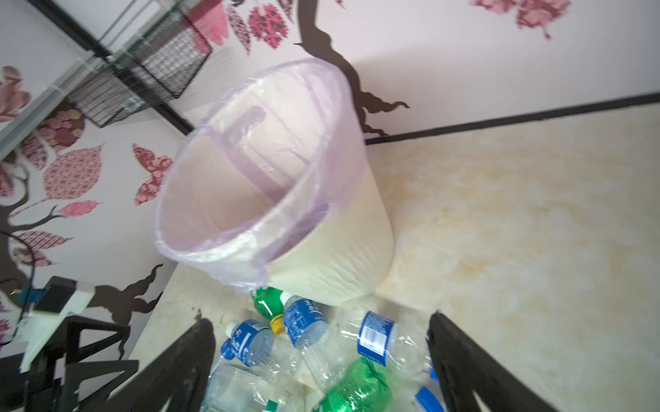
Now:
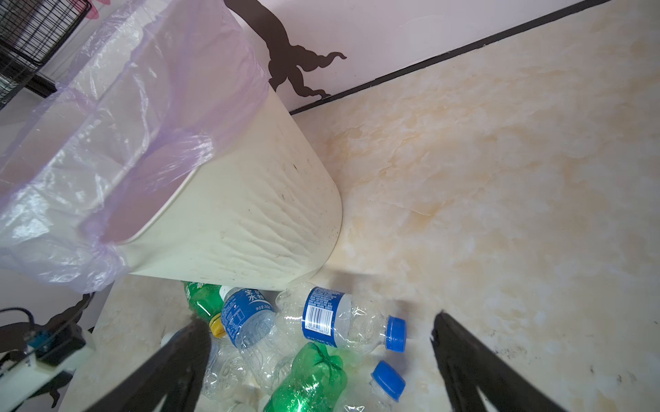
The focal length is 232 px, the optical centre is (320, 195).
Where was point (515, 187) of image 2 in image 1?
[562, 260]
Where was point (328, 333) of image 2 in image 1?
[381, 353]
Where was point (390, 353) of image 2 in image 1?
[431, 382]
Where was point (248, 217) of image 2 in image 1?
[340, 253]
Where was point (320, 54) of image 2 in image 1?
[386, 101]
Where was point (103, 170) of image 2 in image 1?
[285, 224]
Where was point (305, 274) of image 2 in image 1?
[358, 297]
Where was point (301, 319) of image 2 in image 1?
[357, 336]
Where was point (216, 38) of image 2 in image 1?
[352, 135]
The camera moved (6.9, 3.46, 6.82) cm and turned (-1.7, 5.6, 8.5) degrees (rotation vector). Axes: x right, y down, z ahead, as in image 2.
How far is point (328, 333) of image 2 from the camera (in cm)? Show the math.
In image 1: (381, 353)
Lens distortion: small, but non-square pixels can throw off triangulation
Depth by eye ≈ 25.6 cm
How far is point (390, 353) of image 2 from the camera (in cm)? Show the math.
In image 1: (431, 382)
Lens distortion: small, but non-square pixels can throw off triangulation
Depth by eye ≈ 26.6 cm
